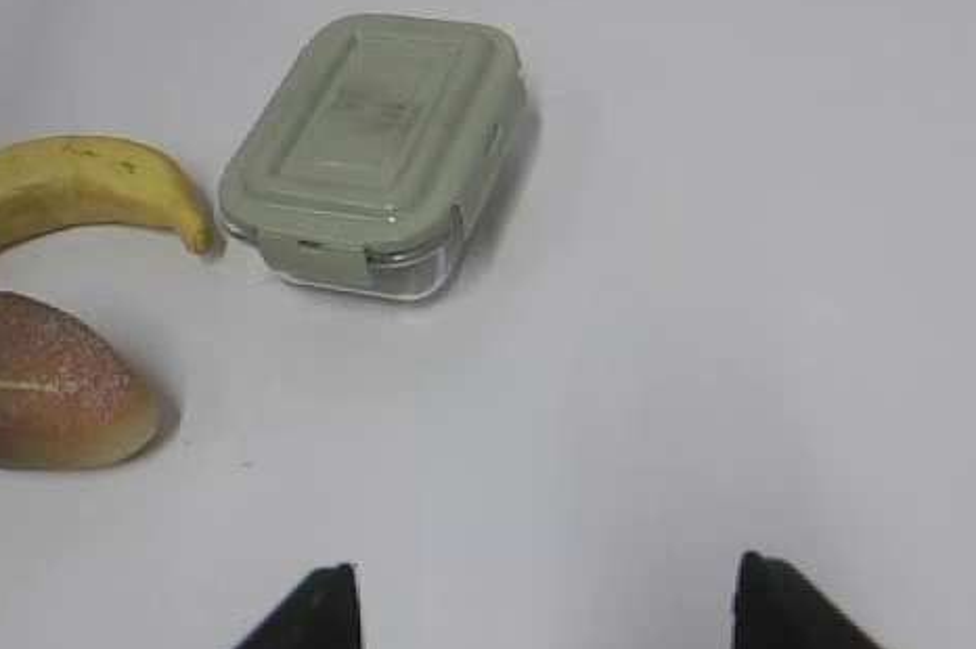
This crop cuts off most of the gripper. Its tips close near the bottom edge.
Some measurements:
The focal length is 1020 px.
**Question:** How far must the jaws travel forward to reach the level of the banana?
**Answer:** 0.373m.

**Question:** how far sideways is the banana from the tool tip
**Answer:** 0.221m left.

